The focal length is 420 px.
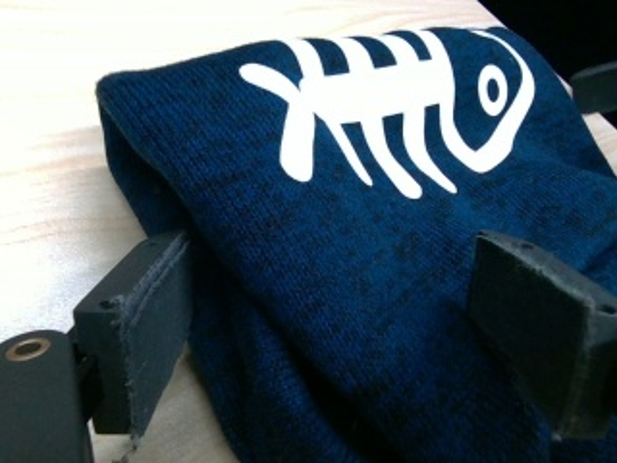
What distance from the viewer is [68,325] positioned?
0.334ft

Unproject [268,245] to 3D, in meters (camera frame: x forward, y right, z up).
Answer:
(0.086, -0.008, -0.003)

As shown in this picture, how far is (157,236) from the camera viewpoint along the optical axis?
89 millimetres

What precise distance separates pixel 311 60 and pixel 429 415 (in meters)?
0.101

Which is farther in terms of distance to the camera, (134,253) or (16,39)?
(16,39)

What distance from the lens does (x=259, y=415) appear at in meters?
0.089

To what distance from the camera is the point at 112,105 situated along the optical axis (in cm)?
9.5

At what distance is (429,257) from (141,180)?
0.241 ft

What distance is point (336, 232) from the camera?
0.094 m

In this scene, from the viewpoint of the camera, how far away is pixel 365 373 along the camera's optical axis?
0.082m

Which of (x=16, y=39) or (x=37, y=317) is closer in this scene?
(x=37, y=317)

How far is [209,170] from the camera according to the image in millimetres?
88

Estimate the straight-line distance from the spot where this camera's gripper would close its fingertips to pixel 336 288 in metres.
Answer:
0.026

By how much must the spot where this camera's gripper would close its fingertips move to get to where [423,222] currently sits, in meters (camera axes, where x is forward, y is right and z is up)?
(0.010, 0.027, 0.009)

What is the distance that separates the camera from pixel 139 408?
68 millimetres

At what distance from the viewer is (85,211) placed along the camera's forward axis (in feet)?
0.396

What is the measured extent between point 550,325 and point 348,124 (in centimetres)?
8.3

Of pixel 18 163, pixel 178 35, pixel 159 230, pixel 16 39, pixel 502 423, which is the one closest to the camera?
pixel 502 423

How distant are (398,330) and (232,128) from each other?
0.058m

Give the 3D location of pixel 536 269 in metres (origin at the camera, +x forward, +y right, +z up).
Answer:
(0.074, 0.040, -0.007)

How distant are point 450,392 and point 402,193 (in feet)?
0.204

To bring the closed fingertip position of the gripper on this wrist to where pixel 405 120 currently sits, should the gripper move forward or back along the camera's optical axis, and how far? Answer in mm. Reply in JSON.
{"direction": "forward", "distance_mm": 33}

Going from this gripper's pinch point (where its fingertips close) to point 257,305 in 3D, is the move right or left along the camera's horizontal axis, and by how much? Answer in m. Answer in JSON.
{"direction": "left", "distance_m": 0.017}

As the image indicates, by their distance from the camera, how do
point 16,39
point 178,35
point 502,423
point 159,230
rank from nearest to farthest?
point 502,423, point 159,230, point 16,39, point 178,35

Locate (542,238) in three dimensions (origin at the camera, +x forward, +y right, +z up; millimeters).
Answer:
(133, 73, -2)

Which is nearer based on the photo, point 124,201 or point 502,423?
point 502,423

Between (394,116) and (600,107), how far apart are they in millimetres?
157
